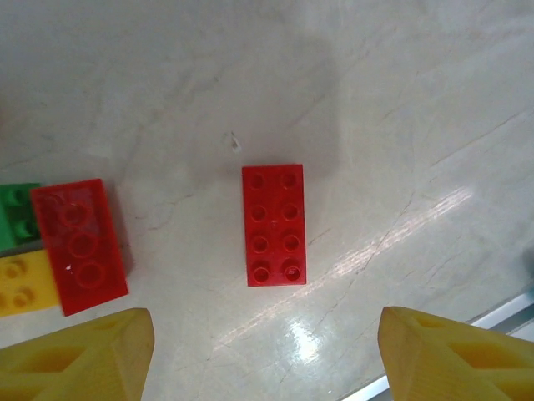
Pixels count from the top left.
**Question:** Numbering the items starting from the image's right edge, which gets number 1, the green block located at x=19, y=230 or the red lego located at x=273, y=188?
**Answer:** the red lego

**Question:** If a tool must reach the red lego located at x=273, y=188 from the side not facing the green block located at x=19, y=230, is that right or left, from the camera's view?
**Answer:** right

